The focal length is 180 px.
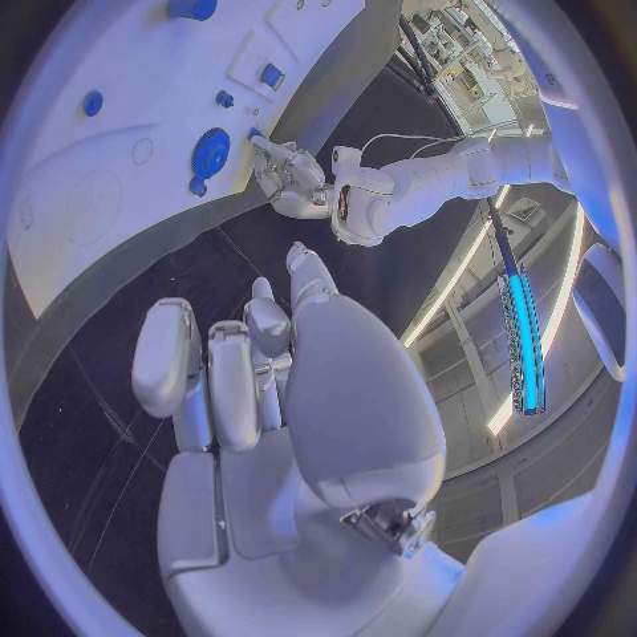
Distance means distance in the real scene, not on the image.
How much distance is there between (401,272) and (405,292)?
13.7 centimetres

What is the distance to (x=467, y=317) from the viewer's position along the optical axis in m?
2.25

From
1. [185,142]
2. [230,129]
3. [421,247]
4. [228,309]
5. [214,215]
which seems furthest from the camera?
[421,247]

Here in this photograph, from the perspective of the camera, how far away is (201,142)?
153 mm

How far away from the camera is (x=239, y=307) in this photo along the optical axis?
29.72 inches

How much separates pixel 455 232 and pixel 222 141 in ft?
5.19

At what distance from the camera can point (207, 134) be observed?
0.504 ft

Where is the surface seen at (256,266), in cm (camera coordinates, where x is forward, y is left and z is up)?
(81.1, 26.3, 19.5)

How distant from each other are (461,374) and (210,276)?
10.199 ft

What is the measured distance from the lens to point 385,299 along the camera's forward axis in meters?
1.23

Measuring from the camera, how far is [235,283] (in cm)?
75.1

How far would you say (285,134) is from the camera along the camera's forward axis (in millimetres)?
324

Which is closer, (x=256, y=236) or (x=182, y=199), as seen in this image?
(x=182, y=199)

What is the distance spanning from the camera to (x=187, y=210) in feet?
0.74

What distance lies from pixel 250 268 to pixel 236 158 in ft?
1.87

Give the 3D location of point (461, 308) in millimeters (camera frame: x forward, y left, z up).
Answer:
(2394, -2477, 123)

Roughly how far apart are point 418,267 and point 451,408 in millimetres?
2019

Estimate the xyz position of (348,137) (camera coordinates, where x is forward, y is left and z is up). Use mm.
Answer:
(601, -150, 606)

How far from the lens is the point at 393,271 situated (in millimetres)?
1159

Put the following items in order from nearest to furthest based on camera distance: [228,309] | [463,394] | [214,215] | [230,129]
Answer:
[230,129], [214,215], [228,309], [463,394]

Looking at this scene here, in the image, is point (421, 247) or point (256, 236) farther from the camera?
point (421, 247)

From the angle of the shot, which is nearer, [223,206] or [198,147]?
[198,147]

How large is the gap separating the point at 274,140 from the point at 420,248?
3.852ft
